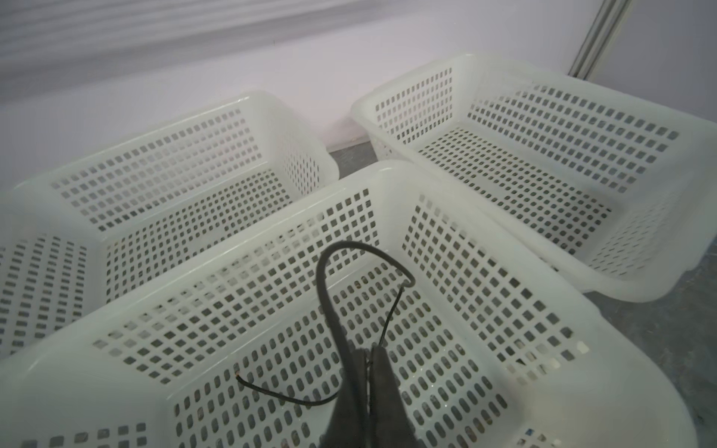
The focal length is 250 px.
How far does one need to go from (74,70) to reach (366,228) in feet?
1.325

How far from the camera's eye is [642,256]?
0.204 meters

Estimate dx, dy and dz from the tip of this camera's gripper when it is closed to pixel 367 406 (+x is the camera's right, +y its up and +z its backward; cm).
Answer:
(0.2, 0.3, 2.5)

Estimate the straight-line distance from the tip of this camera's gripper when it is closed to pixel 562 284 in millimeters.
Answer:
158

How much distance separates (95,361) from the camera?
0.190 meters

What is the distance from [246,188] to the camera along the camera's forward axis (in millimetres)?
415

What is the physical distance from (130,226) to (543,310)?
52.0 cm

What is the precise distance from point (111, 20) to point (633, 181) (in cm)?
65.7

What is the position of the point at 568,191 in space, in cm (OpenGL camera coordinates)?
(28.6, 3.8, -35.1)

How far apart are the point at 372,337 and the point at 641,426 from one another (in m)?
0.184

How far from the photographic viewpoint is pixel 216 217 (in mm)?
382

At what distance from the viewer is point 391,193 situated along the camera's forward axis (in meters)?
0.270

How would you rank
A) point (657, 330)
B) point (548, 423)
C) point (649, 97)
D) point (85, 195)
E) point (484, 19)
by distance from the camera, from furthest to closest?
point (649, 97)
point (484, 19)
point (85, 195)
point (657, 330)
point (548, 423)

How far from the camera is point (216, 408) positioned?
0.754 feet

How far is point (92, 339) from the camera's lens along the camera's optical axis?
7.25 inches

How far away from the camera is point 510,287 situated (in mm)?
198

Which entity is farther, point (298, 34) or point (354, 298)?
point (298, 34)

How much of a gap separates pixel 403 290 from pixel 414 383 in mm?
85

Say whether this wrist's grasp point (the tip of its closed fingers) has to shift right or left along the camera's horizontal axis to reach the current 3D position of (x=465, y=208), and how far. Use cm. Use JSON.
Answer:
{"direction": "right", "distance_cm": 8.8}

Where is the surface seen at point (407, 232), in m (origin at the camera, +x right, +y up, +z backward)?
(0.050, -0.013, -0.281)

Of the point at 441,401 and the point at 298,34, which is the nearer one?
the point at 441,401

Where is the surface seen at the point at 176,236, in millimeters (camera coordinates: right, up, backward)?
(-270, -21, -364)

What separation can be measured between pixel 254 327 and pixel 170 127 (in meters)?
0.293

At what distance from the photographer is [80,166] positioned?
1.064 ft

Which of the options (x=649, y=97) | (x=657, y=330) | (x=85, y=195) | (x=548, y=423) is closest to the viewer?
(x=548, y=423)

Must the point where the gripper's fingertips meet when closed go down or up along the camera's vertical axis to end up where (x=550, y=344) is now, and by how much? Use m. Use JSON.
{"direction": "down", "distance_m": 0.034}

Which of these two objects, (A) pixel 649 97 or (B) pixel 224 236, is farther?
(A) pixel 649 97
